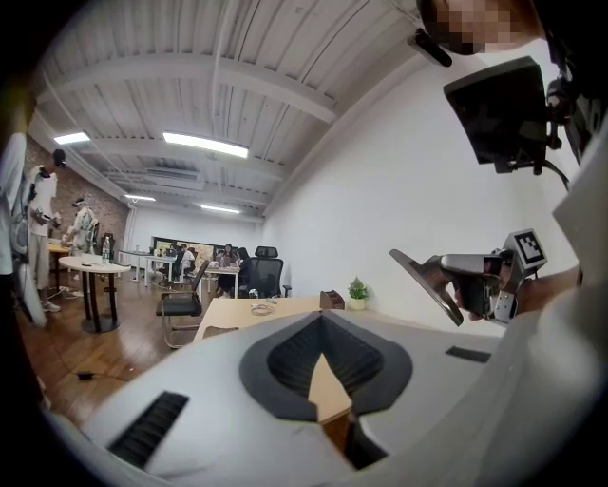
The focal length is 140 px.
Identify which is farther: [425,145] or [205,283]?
[205,283]

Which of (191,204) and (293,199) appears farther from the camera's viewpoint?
(191,204)

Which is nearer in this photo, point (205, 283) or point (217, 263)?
point (217, 263)

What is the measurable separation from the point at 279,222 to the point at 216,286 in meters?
2.670

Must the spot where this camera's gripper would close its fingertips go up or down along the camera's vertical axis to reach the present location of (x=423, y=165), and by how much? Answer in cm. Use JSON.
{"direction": "up", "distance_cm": 52.3}

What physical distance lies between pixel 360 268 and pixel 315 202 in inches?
42.27

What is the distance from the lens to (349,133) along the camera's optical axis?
1.326 metres

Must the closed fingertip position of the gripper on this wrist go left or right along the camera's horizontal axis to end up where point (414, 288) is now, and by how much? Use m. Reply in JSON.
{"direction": "right", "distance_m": 0.590}

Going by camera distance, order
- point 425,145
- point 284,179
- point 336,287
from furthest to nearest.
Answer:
1. point 284,179
2. point 336,287
3. point 425,145

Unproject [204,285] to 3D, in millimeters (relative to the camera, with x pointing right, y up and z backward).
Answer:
(-2880, -1218, -3432)

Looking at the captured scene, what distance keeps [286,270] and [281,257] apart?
37.1cm

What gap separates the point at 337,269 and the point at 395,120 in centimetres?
136.3

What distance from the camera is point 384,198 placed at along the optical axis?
3.047ft

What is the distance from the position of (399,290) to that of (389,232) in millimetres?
376

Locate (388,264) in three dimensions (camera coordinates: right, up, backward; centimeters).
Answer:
(52.0, -14.6, -85.3)

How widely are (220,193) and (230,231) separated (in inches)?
53.94

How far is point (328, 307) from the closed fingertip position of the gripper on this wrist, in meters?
0.856

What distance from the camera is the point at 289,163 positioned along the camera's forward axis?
2.621m

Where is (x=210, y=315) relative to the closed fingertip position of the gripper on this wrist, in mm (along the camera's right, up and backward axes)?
(-527, -336, -523)

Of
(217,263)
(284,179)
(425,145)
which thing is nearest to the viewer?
(425,145)

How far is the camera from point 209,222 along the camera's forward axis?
13.218 feet

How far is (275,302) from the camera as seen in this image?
971 mm

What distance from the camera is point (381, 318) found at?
75.3 cm

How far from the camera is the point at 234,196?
11.868 ft

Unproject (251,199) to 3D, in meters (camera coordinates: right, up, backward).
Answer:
(-1.600, 1.228, -3.835)

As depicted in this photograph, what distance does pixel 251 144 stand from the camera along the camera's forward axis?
2103 mm

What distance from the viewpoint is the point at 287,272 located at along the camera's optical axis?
2.315 m
